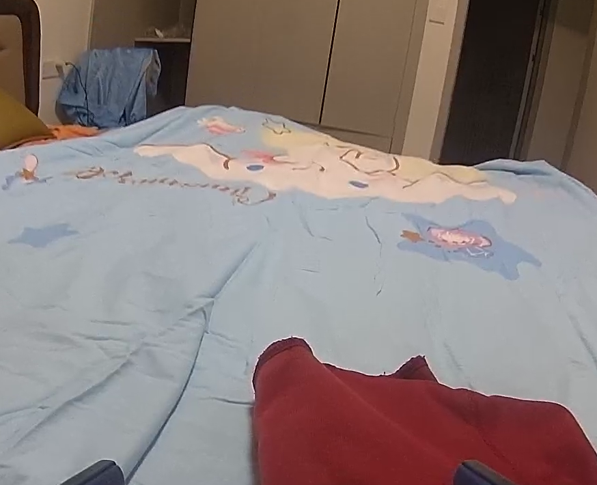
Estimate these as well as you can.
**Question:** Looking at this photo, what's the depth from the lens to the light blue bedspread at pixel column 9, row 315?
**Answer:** roughly 0.43 m

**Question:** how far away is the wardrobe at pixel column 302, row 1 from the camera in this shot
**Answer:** roughly 2.59 m

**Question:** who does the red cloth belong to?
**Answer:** can't tell from the photo

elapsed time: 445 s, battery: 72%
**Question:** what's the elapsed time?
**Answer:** 445 s

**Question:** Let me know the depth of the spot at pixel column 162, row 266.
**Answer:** roughly 0.57 m

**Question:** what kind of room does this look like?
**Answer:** a bedroom

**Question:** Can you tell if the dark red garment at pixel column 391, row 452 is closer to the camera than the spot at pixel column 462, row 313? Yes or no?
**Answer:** yes

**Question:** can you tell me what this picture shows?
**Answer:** a dark red piece of cloth lies on a light blue cartoon-print cover, with a large cabinet and a dark doorway in the background.

